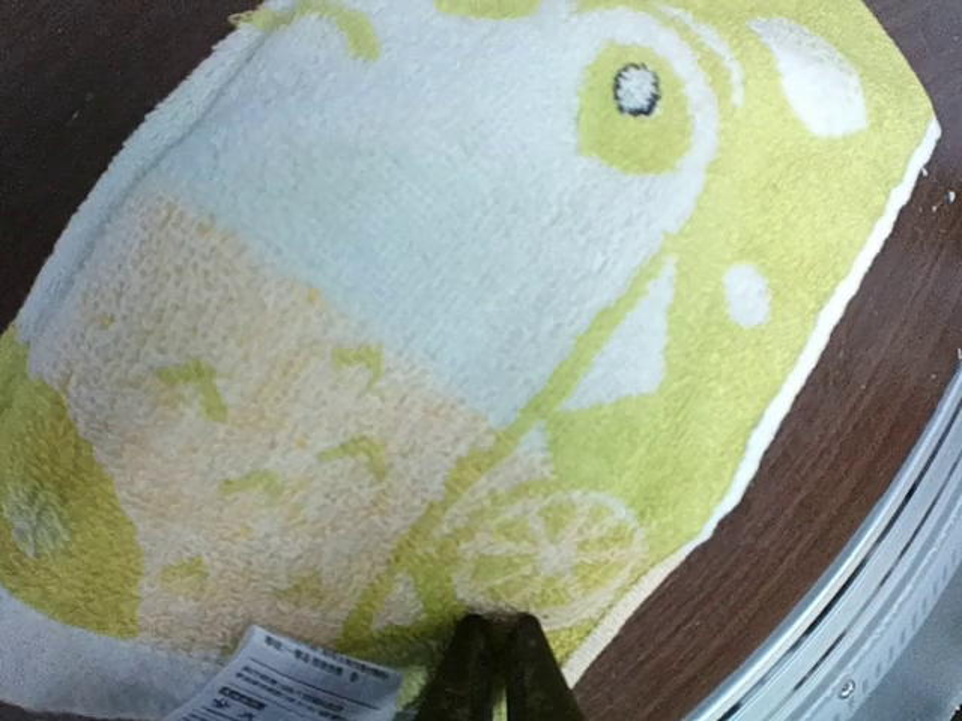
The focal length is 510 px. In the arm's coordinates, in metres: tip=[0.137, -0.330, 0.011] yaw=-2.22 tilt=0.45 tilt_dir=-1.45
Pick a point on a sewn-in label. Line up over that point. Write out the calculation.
Sewn-in label: pixel (286, 684)
Going straight down, the gripper lands at: (499, 637)
Error right in the picture ≈ -0.042 m
Error up in the picture ≈ -0.002 m
Picture right, in the arm's axes = (cos(yaw), sin(yaw)) = (cos(-2.22), sin(-2.22)) = (-0.605, -0.797)
Picture up, in the arm's axes = (-sin(yaw), cos(yaw)) = (0.797, -0.605)
Move = error right × picture right + error up × picture up = -0.042 × (-0.605, -0.797) + (-0.002) × (0.797, -0.605) = (0.024, 0.035) m
Target = tip + move = (0.137, -0.330) + (0.024, 0.035) = (0.161, -0.295) m
Distance to move = √(0.024² + 0.035²) = 0.042 m
Already lined up (within 0.02 m)? 0.042 ≥ 0.02, so no
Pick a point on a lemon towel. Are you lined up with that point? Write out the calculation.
Lemon towel: pixel (451, 299)
Going straight down, the gripper lands at: (499, 637)
Error right in the picture ≈ -0.010 m
Error up in the picture ≈ 0.066 m
Picture right, in the arm's axes = (cos(yaw), sin(yaw)) = (cos(-2.22), sin(-2.22)) = (-0.605, -0.797)
Picture up, in the arm's axes = (-sin(yaw), cos(yaw)) = (0.797, -0.605)
Move = error right × picture right + error up × picture up = -0.010 × (-0.605, -0.797) + 0.066 × (0.797, -0.605) = (0.059, -0.032) m
Target = tip + move = (0.137, -0.330) + (0.059, -0.032) = (0.196, -0.362) m
Distance to move = √(0.059² + (-0.032)²) = 0.067 m
Lined up (within 0.02 m)? 0.067 ≥ 0.02, so no
